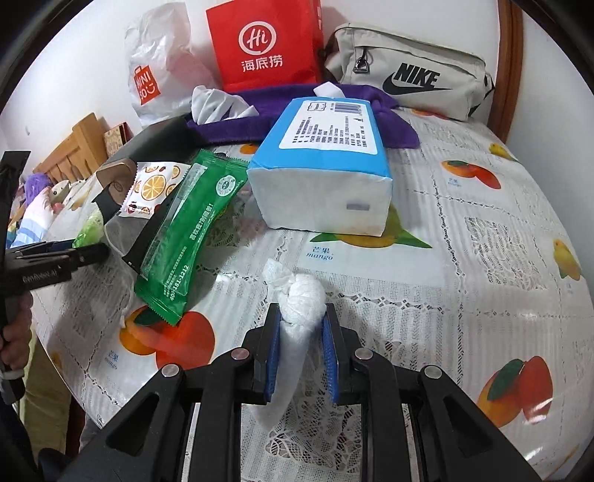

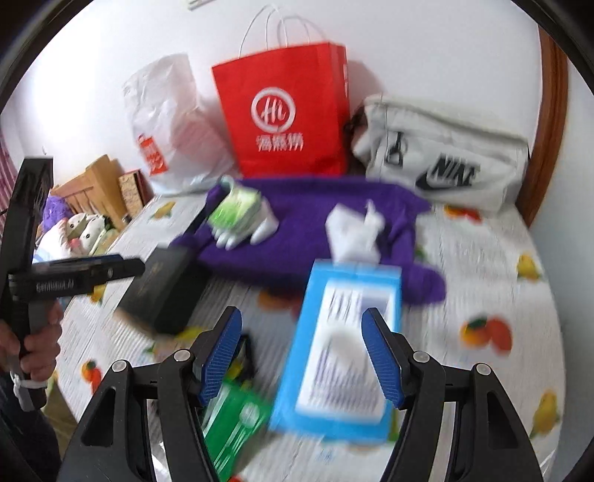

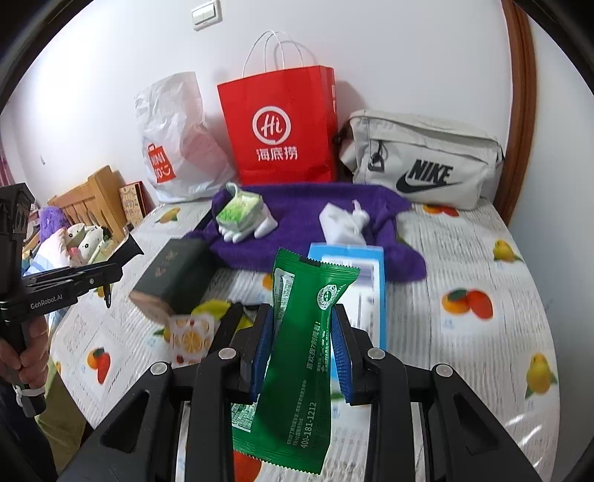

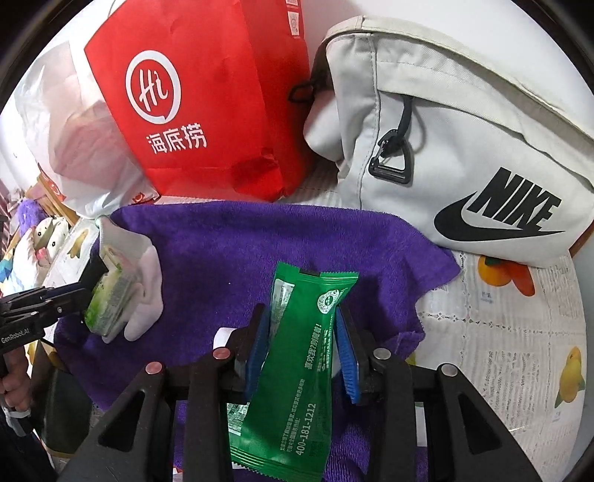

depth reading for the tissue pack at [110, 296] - 14.1 cm
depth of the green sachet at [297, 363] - 9.7 cm
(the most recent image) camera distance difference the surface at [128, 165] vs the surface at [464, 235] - 10.1 cm
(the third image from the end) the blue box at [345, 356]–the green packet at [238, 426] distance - 11.1 cm
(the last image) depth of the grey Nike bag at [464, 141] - 10.8 cm
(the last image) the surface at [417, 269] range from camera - 14.5 cm
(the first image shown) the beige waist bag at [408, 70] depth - 29.4 cm
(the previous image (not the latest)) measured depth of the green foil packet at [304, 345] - 10.2 cm
